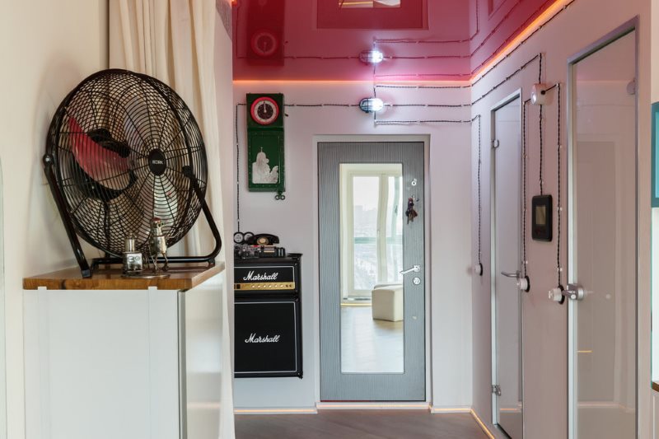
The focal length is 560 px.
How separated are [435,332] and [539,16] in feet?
7.80

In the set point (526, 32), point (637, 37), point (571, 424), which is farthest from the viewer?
point (526, 32)

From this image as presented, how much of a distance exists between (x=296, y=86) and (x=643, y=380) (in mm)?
3099

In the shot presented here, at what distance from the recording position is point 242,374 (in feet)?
13.0

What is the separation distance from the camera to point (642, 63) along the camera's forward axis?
1896 mm

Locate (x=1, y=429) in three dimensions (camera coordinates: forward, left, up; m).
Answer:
(1.32, 0.77, -0.49)

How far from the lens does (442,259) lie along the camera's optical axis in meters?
4.26

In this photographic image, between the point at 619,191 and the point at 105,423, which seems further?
the point at 619,191

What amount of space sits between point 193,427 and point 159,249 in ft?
1.57

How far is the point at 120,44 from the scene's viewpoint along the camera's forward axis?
1876 millimetres

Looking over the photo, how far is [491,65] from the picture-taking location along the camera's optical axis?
12.2ft

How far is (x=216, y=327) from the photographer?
1832 millimetres

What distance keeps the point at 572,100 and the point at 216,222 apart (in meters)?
1.66

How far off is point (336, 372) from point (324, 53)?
8.04ft

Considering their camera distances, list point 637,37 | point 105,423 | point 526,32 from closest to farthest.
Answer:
point 105,423, point 637,37, point 526,32

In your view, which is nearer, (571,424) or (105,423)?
(105,423)

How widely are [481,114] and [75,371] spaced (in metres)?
3.26

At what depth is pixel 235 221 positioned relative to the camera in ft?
13.9

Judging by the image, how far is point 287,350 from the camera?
3973mm

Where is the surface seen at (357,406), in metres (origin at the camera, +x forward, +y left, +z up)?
(4.38, -0.22, -1.46)

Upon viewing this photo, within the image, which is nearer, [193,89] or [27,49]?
[27,49]

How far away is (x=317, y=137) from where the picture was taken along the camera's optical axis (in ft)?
14.2

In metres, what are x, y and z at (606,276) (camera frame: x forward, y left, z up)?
(2.22, -1.10, -0.23)
